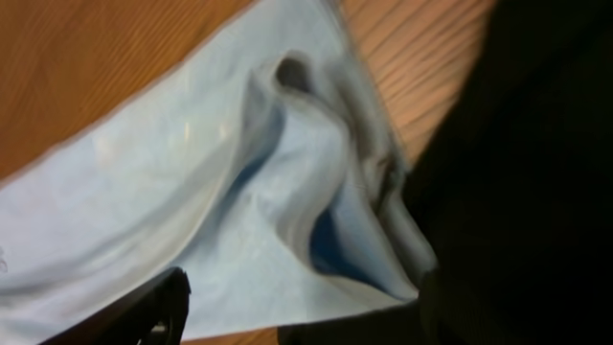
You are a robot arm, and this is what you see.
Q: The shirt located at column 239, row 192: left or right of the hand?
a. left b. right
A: a. left
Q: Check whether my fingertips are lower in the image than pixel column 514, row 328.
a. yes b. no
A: b. no
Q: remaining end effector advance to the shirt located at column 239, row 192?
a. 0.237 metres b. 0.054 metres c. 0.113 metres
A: c. 0.113 metres
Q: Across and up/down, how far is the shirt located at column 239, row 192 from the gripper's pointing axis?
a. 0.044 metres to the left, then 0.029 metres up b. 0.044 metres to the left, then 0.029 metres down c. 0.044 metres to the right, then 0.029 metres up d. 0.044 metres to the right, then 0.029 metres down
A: b. 0.044 metres to the left, then 0.029 metres down
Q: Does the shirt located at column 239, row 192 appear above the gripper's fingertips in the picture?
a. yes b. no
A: a. yes
